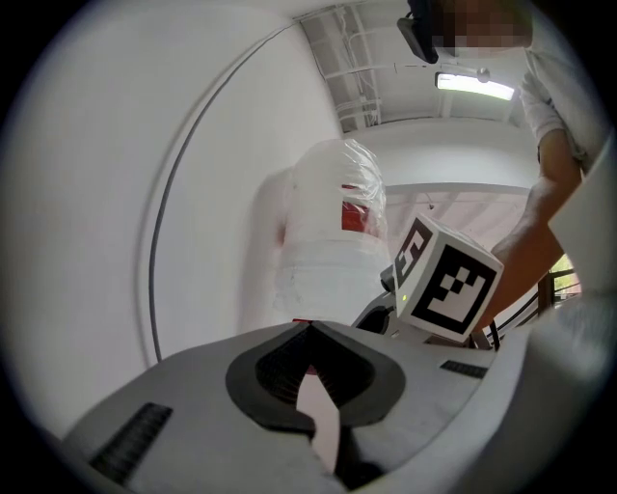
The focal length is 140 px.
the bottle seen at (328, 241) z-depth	25.6cm
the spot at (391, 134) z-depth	173.0cm
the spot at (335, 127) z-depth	132.1cm
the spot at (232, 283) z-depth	23.3cm
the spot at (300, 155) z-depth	49.7cm
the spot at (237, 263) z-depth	24.6cm
